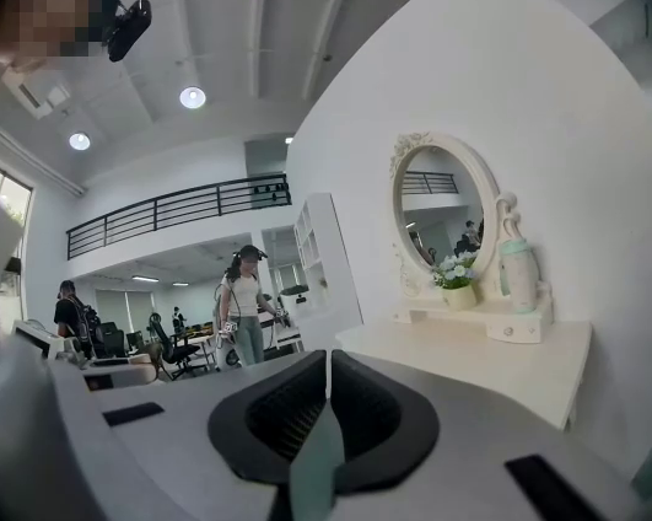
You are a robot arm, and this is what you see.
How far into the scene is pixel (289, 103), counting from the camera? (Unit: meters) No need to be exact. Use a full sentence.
Seen from the camera, pixel (289, 103) lies at a depth of 4.16 meters.
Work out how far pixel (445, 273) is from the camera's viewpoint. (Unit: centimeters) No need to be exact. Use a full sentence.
Seen from the camera, pixel (445, 273) lies at a depth of 58 centimeters.
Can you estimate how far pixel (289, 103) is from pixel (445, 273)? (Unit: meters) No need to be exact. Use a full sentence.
The segment joining pixel (445, 273) and pixel (289, 103) has a length of 5.79 meters.
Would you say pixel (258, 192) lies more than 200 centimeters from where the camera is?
Yes
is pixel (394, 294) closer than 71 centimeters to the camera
No
